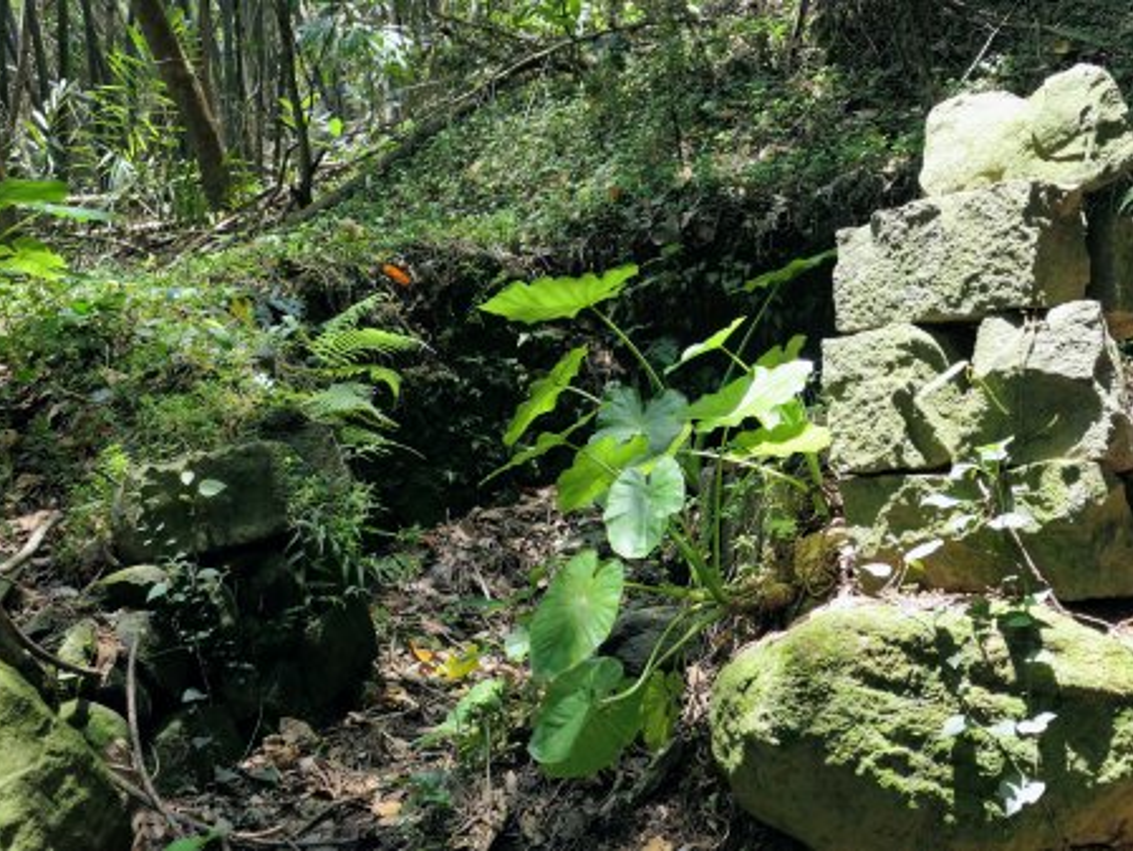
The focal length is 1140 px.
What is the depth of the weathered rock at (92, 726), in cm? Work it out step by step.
Edge pixels: (70, 699), (124, 746)
True size: about 19.6 cm
Size in the image = sqrt((124 - 70)^2 + (746 - 699)^2) = 72 px
Distance from the camera = focal length * true size / size in the image = 1140 * 19.6 / 72 = 310.3 cm
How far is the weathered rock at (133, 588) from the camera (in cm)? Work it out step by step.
Edge pixels: (98, 599), (169, 573)
True size: about 23.1 cm
Size in the image = sqrt((169 - 98)^2 + (599 - 573)^2) = 76 px
Distance from the camera = focal length * true size / size in the image = 1140 * 23.1 / 76 = 346.5 cm
